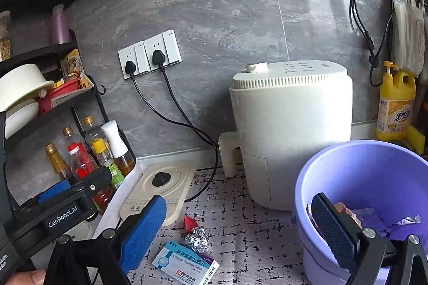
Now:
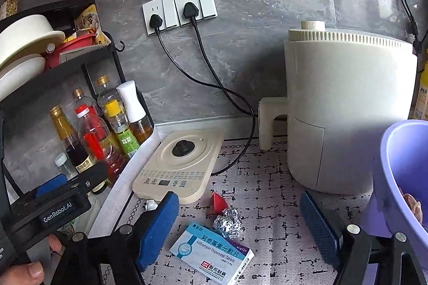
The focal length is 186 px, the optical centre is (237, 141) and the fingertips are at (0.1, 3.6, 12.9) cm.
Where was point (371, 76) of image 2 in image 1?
[302, 111]
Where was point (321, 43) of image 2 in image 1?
[256, 90]
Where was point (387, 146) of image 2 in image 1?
[307, 173]
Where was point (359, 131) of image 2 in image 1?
[298, 157]
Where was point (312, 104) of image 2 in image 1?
[255, 140]
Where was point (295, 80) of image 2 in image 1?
[240, 122]
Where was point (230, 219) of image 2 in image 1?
[197, 236]
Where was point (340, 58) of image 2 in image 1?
[274, 100]
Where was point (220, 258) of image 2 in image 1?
[191, 267]
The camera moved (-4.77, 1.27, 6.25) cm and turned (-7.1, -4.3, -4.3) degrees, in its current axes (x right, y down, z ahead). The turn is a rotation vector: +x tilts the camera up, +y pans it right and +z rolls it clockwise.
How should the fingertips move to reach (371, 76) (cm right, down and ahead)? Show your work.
Match in image 1: (302, 111)
Lens distortion: too large to triangulate
Estimated depth ≈ 15.8 cm
Right of the camera ≈ 14.9 cm
Down from the camera ≈ -7.3 cm
From the fingertips = (right, down, depth) - fingertips = (14.9, -7.3, 15.8) - (0.1, 3.6, 12.9) = (14.8, -10.9, 2.9) cm
Would closing now pinch that exact spot? no
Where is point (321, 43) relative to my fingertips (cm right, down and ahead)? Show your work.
Match in image 1: (256, 90)
Lens distortion: too large to triangulate
Estimated depth ≈ 16.5 cm
Right of the camera ≈ 9.0 cm
Down from the camera ≈ -10.6 cm
From the fingertips = (right, down, depth) - fingertips = (9.0, -10.6, 16.5) - (0.1, 3.6, 12.9) = (8.9, -14.2, 3.6) cm
Would closing now pinch that exact spot? no
